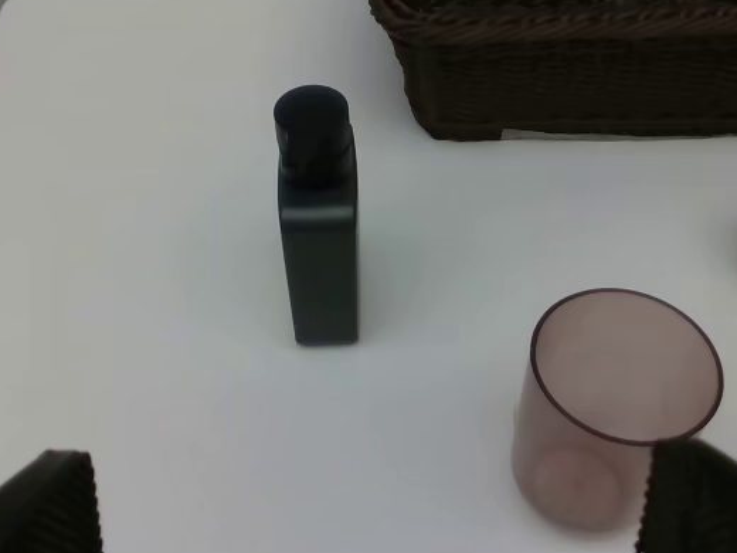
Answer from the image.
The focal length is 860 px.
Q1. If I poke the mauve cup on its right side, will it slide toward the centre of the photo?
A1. Yes

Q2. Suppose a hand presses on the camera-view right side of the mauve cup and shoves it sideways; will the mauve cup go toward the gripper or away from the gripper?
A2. Toward the gripper

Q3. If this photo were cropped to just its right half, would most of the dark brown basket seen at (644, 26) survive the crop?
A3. Yes

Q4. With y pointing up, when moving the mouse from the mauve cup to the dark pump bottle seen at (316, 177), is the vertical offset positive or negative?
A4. Positive

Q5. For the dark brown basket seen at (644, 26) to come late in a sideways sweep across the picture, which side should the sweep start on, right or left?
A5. Left

